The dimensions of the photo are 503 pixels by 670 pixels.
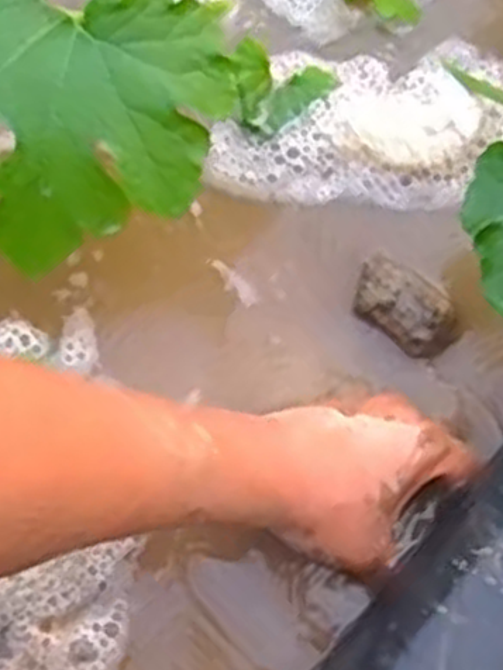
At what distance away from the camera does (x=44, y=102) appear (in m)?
0.520

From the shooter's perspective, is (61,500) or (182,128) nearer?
(61,500)

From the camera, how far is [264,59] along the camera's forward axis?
2.064ft

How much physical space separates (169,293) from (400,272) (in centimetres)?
14.9

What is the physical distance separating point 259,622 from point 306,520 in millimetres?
81

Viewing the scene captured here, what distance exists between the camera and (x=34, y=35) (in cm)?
52.8

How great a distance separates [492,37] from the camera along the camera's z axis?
2.488 ft

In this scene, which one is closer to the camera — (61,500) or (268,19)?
(61,500)

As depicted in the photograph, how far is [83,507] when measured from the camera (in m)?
0.392

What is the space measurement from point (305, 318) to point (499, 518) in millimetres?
171

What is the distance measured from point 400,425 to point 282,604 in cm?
11.6

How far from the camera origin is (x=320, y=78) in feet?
2.066

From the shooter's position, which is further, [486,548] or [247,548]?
[247,548]

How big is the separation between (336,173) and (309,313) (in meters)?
0.086

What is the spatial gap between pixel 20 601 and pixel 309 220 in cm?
27.3

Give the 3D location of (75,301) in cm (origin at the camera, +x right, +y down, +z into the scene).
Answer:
(-10.2, -1.8, 60.7)

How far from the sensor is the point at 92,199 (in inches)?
20.87

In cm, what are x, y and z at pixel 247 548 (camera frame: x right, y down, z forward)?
(-0.2, 11.6, 54.9)

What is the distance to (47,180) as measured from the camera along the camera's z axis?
20.64 inches

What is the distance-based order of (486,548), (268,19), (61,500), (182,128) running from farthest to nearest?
(268,19) → (182,128) → (486,548) → (61,500)

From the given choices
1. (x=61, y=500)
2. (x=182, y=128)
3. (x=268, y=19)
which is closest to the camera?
(x=61, y=500)

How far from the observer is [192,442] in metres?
0.438

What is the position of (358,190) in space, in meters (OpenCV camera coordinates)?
(0.064, -0.085, 0.611)
